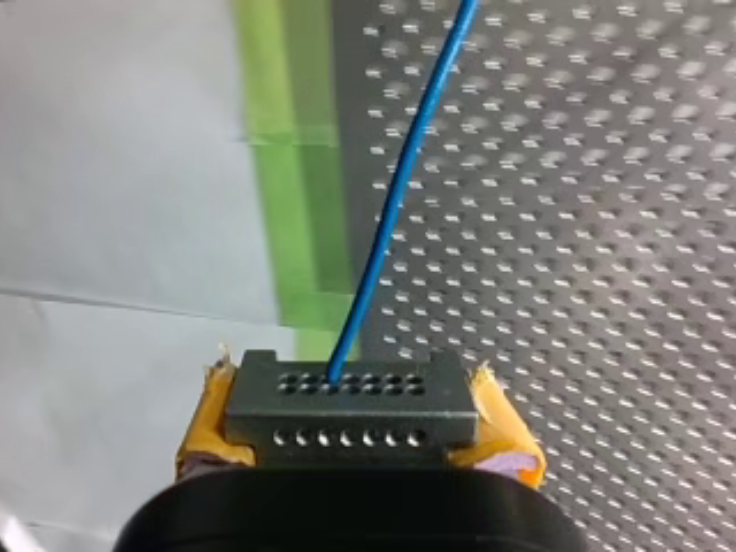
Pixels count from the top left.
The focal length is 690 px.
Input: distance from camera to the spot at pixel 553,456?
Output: Depth: 44.7 cm.
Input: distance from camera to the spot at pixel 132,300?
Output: Depth: 45.8 cm.
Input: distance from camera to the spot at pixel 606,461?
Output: Depth: 44.4 cm.
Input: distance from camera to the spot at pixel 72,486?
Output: Depth: 57.2 cm.
